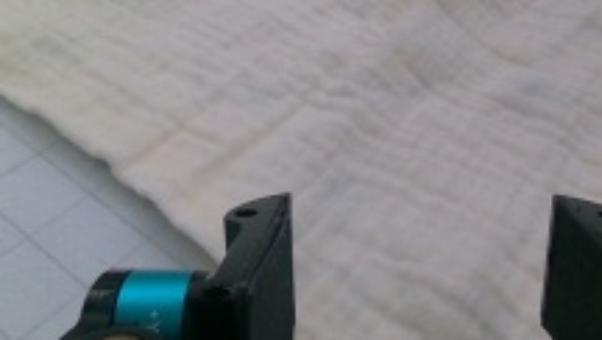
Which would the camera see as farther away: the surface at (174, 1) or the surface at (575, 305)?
That's the surface at (174, 1).
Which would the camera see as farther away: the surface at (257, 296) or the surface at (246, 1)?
That's the surface at (246, 1).
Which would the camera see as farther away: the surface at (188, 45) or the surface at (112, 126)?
That's the surface at (188, 45).
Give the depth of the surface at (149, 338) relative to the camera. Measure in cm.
Estimated at 7.2 cm.
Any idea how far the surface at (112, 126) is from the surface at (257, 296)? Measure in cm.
Somewhere around 12.7 cm.
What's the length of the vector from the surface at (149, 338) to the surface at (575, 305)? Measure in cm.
My estimate is 6.1 cm.
